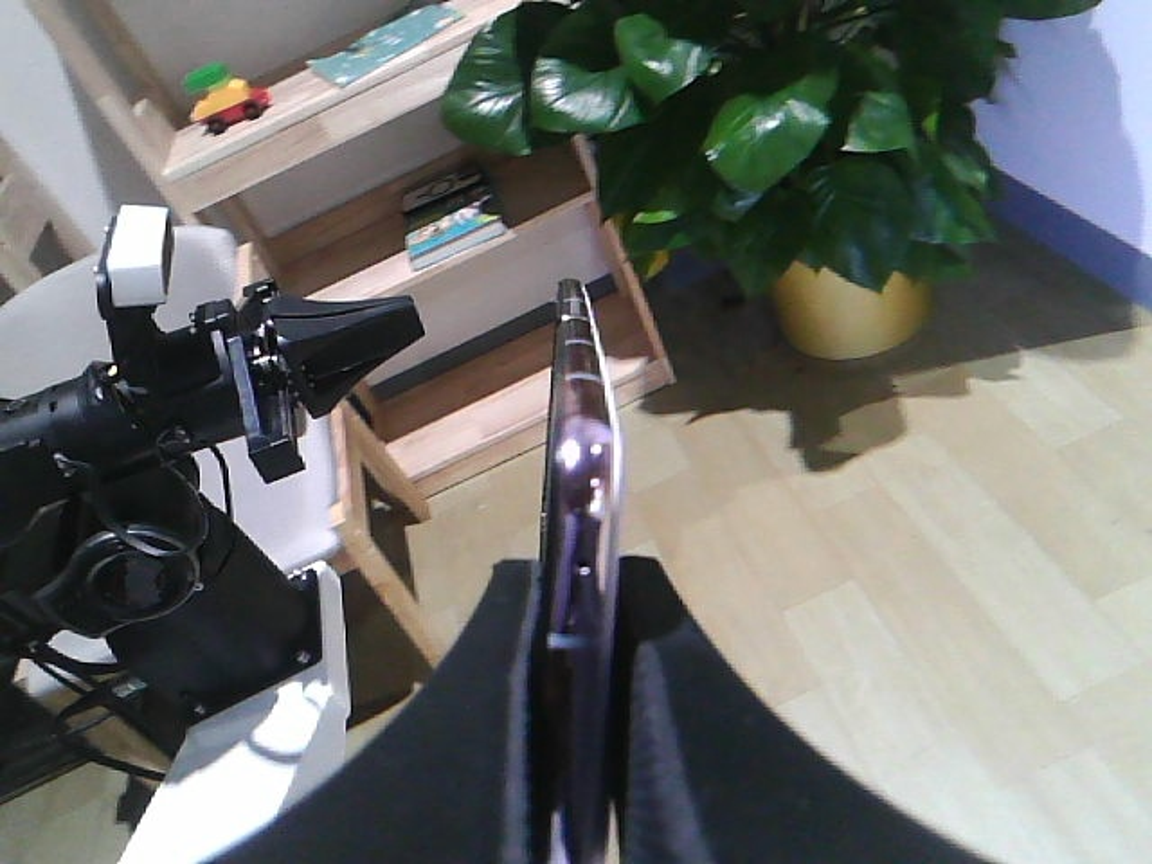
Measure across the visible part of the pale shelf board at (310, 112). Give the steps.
Physical span ~ 51.7 cm
Edges: (164, 181), (471, 37)
Span in the image = sqrt((471 - 164)**2 + (181 - 37)**2) = 339 px
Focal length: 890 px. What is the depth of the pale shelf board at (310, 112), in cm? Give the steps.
Distance = focal length * physical span / span in the image = 890 * 51.7 / 339 = 135.7 cm
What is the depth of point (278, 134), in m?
1.367
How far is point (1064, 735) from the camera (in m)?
1.098
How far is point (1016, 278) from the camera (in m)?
1.713
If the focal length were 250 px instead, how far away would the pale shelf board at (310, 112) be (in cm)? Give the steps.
Distance = focal length * physical span / span in the image = 250 * 51.7 / 339 = 38.1 cm
